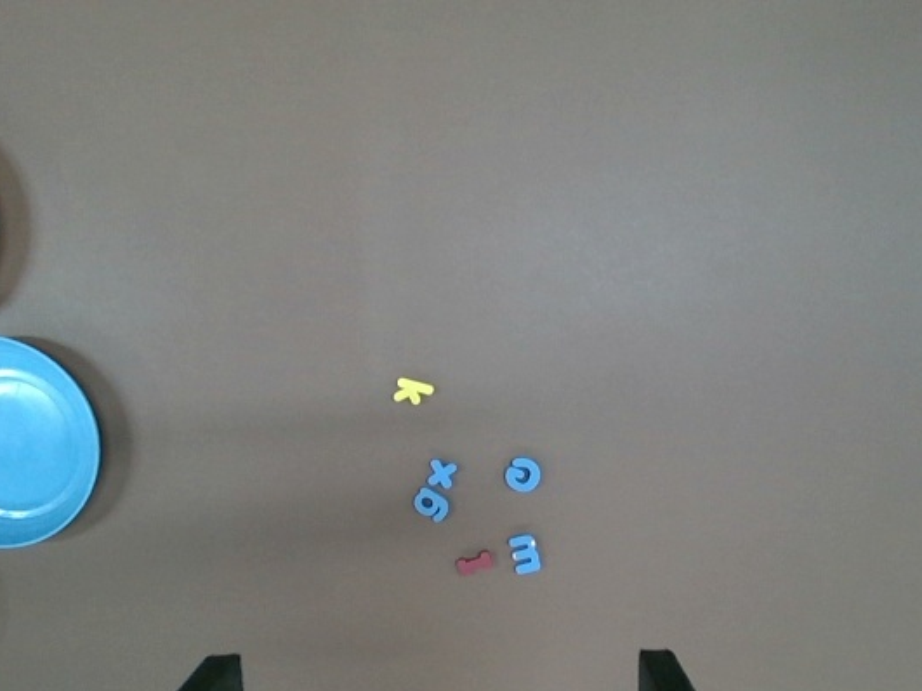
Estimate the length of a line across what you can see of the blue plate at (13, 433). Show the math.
Physical span ≈ 19.4 cm
Edge pixels: (13, 341), (13, 546)
Span in the image = 546 - 341 = 205 px
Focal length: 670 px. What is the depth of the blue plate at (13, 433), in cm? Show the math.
Distance = focal length × physical span / span in the image = 670 × 19.4 / 205 = 63.4 cm
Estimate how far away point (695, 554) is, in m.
0.638
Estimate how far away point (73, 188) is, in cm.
60.5
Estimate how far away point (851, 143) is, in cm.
58.2
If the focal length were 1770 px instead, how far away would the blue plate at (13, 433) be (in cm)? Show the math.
Distance = focal length × physical span / span in the image = 1770 × 19.4 / 205 = 167.5 cm
